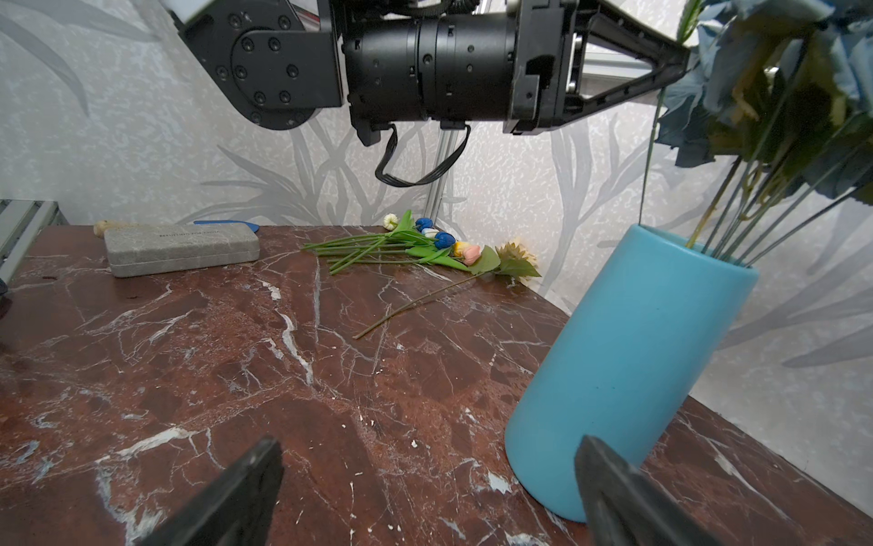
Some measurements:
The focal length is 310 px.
Which of the image's two halves, right or left, should you print if you want the grey case at (143, 249) in the print? left
To centre the tall blue vase at (647, 326) by trimming the frame, which side should I trim, left or right? left
A puck slides from the tall blue vase at (647, 326) horizontally toward the left border of the image. Will it go over the image's central vertical line? yes
